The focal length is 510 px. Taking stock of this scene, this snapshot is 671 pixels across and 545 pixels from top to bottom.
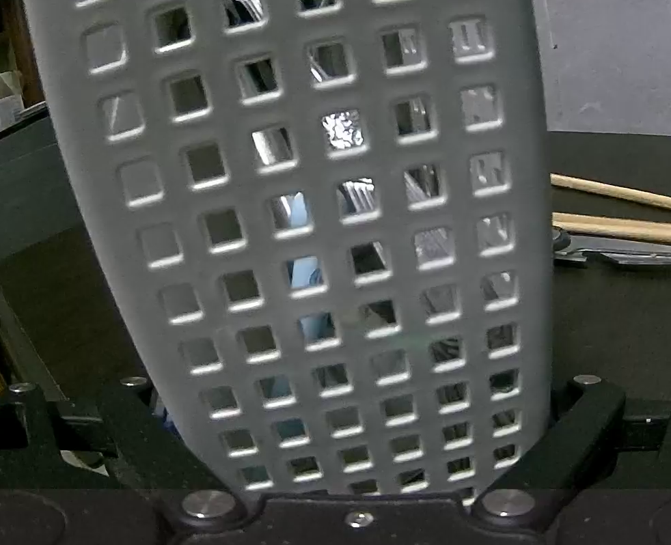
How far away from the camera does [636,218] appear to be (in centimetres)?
27.3

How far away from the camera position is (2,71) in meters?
1.623

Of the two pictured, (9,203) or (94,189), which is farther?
(9,203)

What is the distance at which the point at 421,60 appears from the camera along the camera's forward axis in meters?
0.070

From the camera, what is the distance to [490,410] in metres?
0.098

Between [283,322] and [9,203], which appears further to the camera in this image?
[9,203]

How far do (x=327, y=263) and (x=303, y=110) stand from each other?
2.5 centimetres

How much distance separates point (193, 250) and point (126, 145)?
2.0 cm

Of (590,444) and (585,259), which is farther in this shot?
(585,259)

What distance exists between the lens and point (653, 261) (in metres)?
0.221

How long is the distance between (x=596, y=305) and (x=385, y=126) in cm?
17.7

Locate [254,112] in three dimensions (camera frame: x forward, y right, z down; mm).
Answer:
(72, -12, -23)

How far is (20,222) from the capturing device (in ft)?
3.349

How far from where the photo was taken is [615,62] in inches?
17.03

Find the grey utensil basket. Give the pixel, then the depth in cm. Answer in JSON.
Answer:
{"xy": [285, 103], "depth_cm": 7.1}

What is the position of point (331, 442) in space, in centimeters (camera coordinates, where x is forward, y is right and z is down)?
(9.6, -0.1, 3.4)

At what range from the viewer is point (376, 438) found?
0.097m

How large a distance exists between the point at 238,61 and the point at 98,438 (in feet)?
0.270
